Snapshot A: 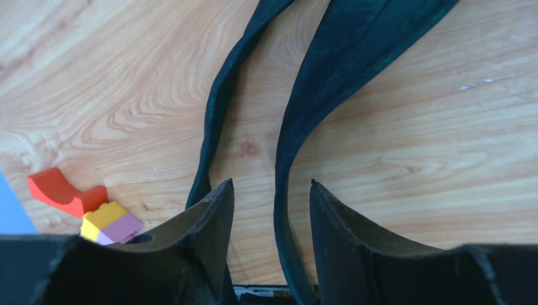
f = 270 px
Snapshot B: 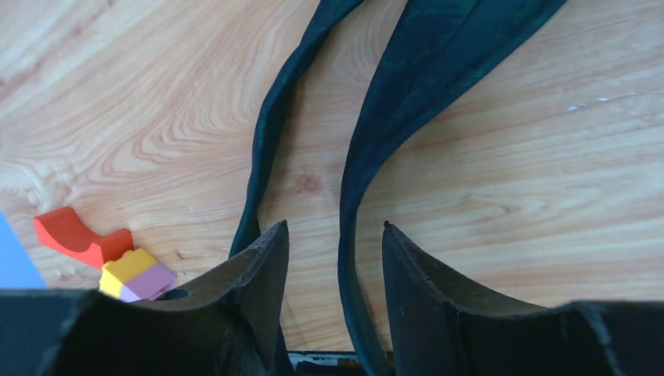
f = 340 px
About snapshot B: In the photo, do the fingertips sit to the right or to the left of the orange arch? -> right
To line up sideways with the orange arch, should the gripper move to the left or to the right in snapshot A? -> left
